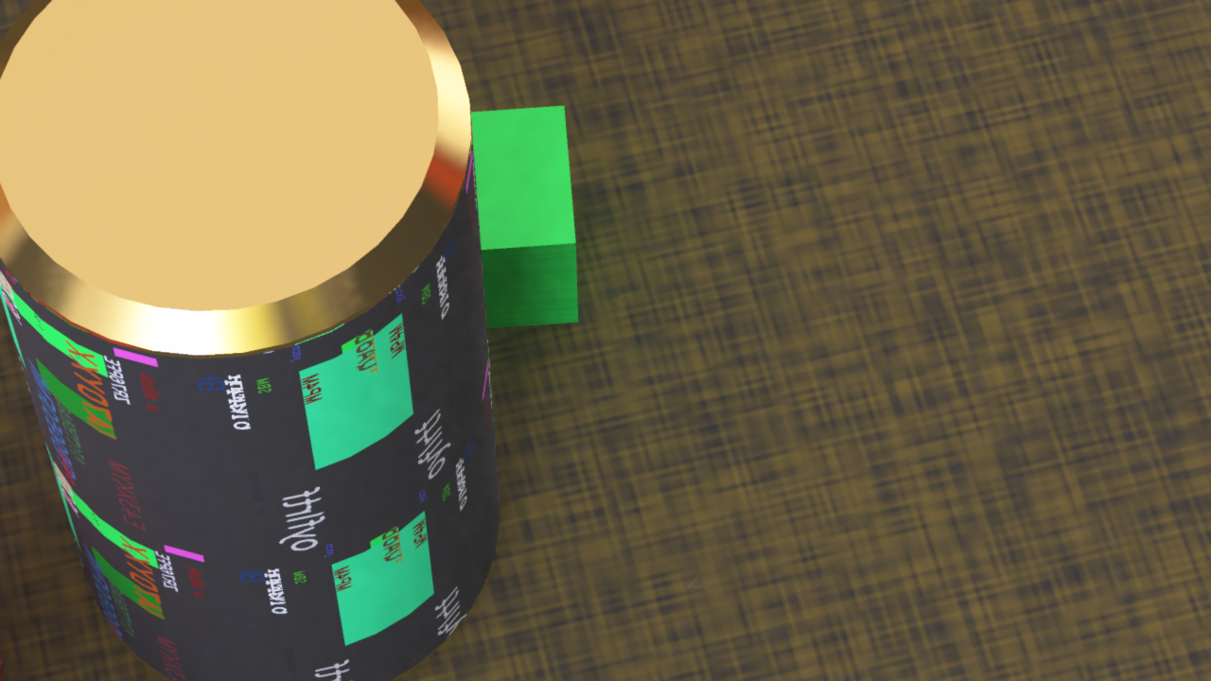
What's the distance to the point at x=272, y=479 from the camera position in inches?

roughly 20.0 in

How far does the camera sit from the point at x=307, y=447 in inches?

roughly 19.8 in

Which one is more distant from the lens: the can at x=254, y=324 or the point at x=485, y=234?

the point at x=485, y=234

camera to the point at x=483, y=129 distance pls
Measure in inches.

roughly 23.6 in

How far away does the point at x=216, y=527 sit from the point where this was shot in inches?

roughly 20.5 in

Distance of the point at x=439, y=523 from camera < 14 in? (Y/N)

N

